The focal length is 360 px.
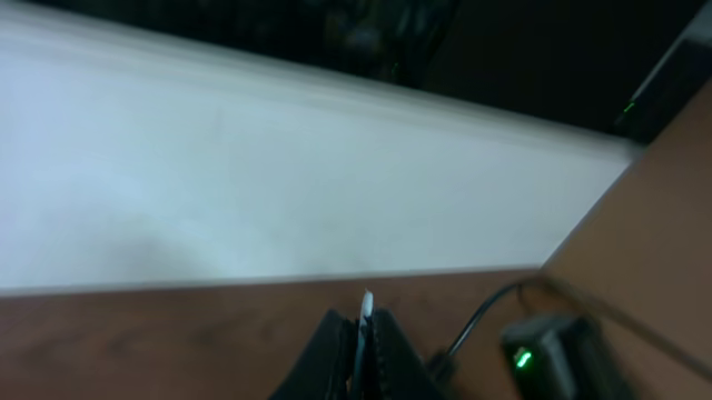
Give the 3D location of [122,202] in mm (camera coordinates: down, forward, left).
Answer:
(3, 469, 309)

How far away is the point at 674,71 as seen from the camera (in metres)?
0.744

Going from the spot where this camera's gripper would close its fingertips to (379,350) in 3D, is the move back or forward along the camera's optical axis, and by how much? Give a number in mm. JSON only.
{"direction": "back", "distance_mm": 25}

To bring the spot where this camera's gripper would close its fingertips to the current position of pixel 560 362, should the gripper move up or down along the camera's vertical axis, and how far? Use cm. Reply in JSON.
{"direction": "down", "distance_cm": 7.9}

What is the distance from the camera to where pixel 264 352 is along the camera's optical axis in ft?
1.803

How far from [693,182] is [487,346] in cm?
54.2

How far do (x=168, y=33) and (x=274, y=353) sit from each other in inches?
18.20

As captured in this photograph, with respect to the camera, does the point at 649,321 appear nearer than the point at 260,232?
No

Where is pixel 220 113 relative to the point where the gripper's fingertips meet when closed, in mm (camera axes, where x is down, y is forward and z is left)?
(-141, 349, 170)

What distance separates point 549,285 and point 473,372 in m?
0.446

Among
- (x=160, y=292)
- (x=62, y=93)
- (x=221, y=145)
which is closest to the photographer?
(x=62, y=93)

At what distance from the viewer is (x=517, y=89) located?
0.679 metres

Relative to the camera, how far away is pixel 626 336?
2.699ft

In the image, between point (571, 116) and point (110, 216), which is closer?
point (110, 216)

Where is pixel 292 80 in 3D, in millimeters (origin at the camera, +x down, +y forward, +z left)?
(-152, 456, 85)

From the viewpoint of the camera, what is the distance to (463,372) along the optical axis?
0.647m

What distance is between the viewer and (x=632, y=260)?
82.3 centimetres

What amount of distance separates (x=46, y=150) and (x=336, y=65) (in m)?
0.375

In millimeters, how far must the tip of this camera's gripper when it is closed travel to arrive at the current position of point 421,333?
641

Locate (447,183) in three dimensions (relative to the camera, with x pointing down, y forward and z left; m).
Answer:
(-0.031, 0.666, -0.163)

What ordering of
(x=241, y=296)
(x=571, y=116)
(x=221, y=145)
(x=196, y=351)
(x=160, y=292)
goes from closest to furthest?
(x=221, y=145) → (x=196, y=351) → (x=160, y=292) → (x=241, y=296) → (x=571, y=116)

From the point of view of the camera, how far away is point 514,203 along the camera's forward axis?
0.783 metres

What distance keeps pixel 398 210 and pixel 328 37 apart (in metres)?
0.316

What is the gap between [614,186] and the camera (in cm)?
86.7

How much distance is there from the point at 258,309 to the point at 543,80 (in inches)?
26.39

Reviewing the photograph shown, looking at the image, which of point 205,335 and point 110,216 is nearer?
point 110,216

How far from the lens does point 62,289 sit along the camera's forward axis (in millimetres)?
516
